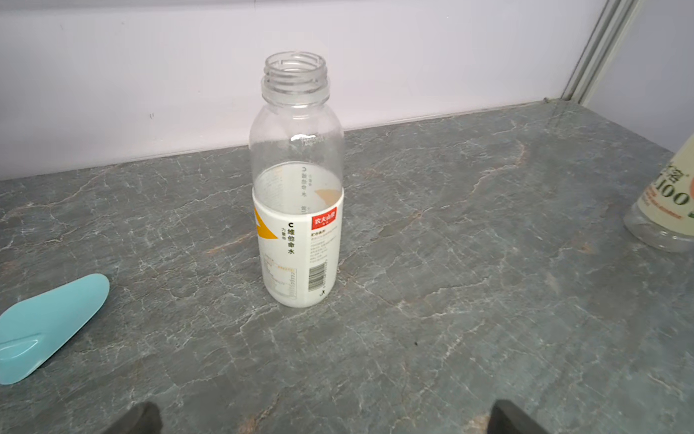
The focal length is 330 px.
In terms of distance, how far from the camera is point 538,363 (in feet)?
0.915

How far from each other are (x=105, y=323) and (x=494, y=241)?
384 millimetres

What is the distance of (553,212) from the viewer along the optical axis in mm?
427

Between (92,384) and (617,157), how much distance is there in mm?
697

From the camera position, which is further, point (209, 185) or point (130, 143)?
point (130, 143)

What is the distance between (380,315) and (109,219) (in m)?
0.308

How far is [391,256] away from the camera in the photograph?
348 millimetres

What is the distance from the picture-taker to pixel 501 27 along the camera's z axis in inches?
23.47

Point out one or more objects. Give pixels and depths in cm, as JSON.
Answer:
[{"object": "white-label bottle", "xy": [297, 226], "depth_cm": 22.4}]

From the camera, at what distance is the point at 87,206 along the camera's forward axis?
35.9 cm

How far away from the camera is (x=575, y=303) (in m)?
0.328

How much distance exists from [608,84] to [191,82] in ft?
2.441

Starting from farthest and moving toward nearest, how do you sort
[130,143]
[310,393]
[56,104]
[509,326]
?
[130,143] > [56,104] > [509,326] > [310,393]

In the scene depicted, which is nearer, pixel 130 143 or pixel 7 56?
pixel 7 56

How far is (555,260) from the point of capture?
36.8 cm

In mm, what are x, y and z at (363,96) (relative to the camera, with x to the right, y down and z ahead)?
(24, -184, 565)

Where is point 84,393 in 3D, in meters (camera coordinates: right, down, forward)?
(-0.190, 0.120, 0.220)

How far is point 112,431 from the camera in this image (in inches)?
2.70
